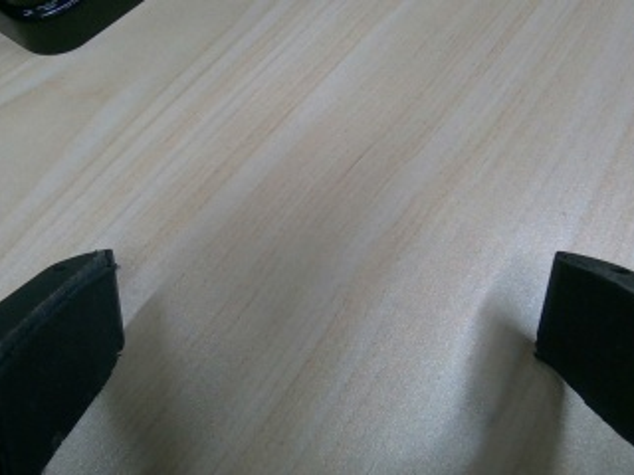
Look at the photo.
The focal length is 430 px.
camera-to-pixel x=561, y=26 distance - 15.4 cm
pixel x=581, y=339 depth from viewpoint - 8.0 cm
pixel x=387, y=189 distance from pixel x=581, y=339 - 5.9 cm
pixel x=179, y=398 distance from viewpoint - 9.4 cm
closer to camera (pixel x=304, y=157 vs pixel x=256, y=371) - pixel x=256, y=371
